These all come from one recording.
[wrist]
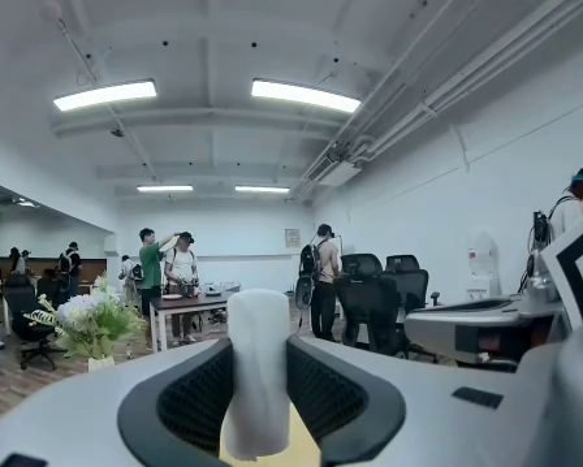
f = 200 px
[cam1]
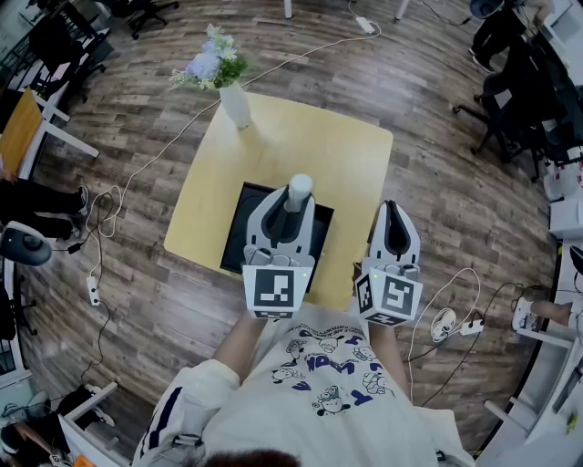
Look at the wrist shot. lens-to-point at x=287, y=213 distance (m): 6.25
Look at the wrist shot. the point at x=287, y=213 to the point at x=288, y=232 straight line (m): 0.59
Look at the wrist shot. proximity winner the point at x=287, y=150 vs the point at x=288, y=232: point at x=287, y=150
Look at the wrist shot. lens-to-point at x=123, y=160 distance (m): 3.27
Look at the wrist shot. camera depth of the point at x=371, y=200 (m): 3.97
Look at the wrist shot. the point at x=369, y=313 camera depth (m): 1.46
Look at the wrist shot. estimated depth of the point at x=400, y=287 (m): 1.90
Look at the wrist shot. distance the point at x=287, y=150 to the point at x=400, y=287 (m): 3.47
